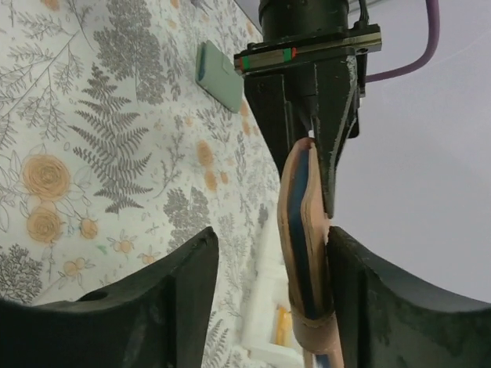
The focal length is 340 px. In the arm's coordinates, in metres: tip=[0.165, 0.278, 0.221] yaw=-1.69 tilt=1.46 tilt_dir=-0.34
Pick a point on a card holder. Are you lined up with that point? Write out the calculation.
Card holder: at (218, 77)
Spot straight below the gripper: (1, 278)
Gap right in the image ≈ 0.194 m
Gap up in the image ≈ 0.353 m
Image right, in the arm's axes = (cos(yaw), sin(yaw)) = (cos(-1.69), sin(-1.69)) = (-0.119, -0.993)
Image up, in the arm's axes = (-sin(yaw), cos(yaw)) = (0.993, -0.119)
Move = gap right × image right + gap up × image up = 0.194 × (-0.119, -0.993) + 0.353 × (0.993, -0.119) = (0.327, -0.235) m
New position = tip + move = (0.165, 0.278) + (0.327, -0.235) = (0.492, 0.043) m
Length of the move = √(0.327² + (-0.235)²) = 0.403 m
Lined up (within 0.02 m)? 0.403 ≥ 0.02, so no
